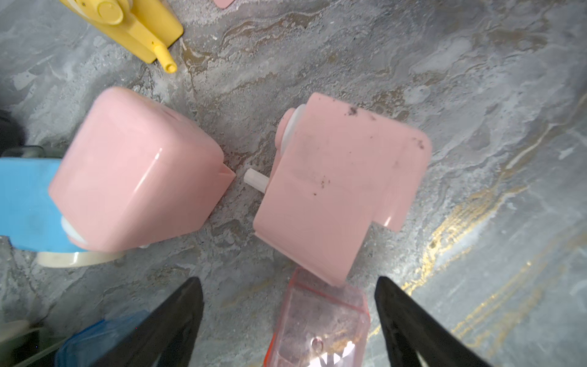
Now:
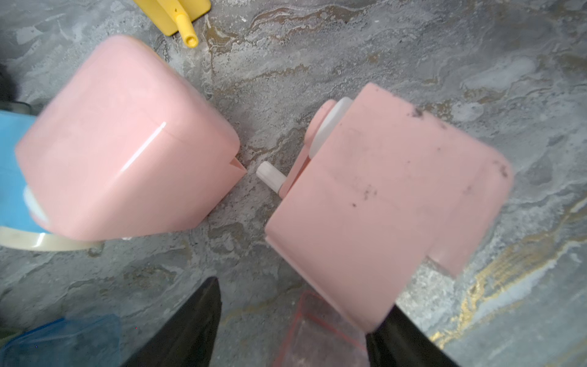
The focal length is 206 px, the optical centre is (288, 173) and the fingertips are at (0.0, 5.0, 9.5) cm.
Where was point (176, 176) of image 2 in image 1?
[175, 192]
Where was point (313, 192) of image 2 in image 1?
[282, 189]
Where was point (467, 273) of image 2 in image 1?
[426, 232]
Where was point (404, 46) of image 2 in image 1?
[358, 42]
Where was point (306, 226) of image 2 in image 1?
[280, 216]
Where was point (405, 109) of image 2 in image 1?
[342, 110]
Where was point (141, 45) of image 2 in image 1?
[128, 92]
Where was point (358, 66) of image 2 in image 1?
[320, 67]
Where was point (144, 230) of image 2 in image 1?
[158, 237]
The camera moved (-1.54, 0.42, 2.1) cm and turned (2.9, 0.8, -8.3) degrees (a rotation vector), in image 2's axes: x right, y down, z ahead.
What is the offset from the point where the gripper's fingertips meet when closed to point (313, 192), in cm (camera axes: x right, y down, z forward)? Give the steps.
In image 1: (282, 189)
Lens distortion: small
Corrected for the turn = (282, 189) rotated by (-2.9, -0.8, 8.3) degrees = (276, 198)
Disparity in x = 276 − 313 = -37 px
Pixels from centre = 276 − 288 = -12 px
Depth = (focal length × move right − pixels from centre × move ahead) ÷ disparity = (206 × (-1.54) − (-12) × 2.1) ÷ (-37) = (-317.24 − (-25.2)) ÷ (-37) = -292.04 ÷ (-37) = 7.9 cm
Right of the camera = (x − centre x) × depth ÷ focal length = (313 − 288) × 7.9 ÷ 206 = 1.0 cm
Down from the camera = (y − centre y) × depth ÷ focal length = (192 − 173) × 7.9 ÷ 206 = 0.7 cm
Offset = (right, down, depth) − fingertips = (1.0, 0.7, 7.9) − (0.0, 5.0, 9.5) = (1.0, -4.3, -1.6) cm
Between the fingers? no
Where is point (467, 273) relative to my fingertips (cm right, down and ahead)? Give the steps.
In image 1: (426, 232)
Lens distortion: small
Corrected for the turn = (426, 232) rotated by (-2.9, -0.8, 8.3) degrees = (414, 262)
Disparity in x = 414 − 467 = -53 px
Pixels from centre = 414 − 288 = 126 px
Depth = (focal length × move right − pixels from centre × move ahead) ÷ disparity = (206 × (-1.54) − 126 × 2.1) ÷ (-53) = (-317.24 − 264.6) ÷ (-53) = -581.84 ÷ (-53) = 11.0 cm
Right of the camera ≈ 9.6 cm
Down from the camera ≈ 5.0 cm
Offset = (right, down, depth) − fingertips = (9.6, 5.0, 11.0) − (0.0, 5.0, 9.5) = (9.6, 0.0, 1.5) cm
Between the fingers? no
